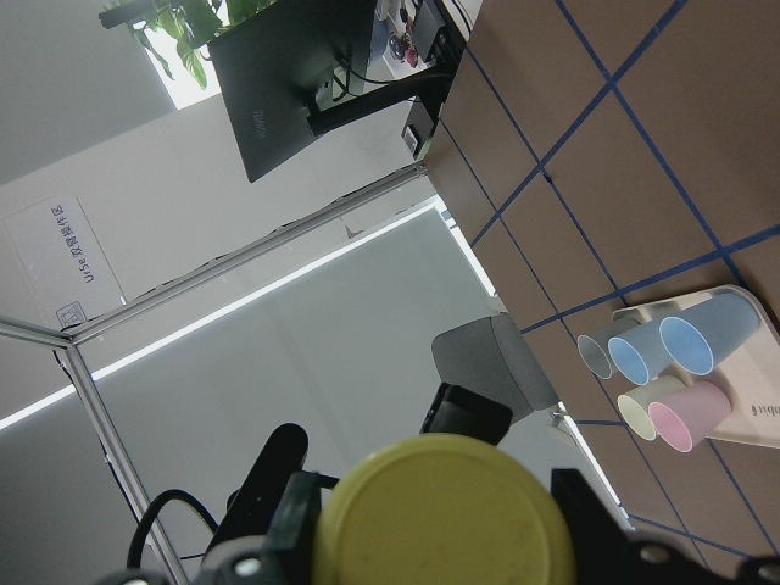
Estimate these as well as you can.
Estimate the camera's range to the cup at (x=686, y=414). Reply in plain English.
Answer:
Looks like 751 mm.
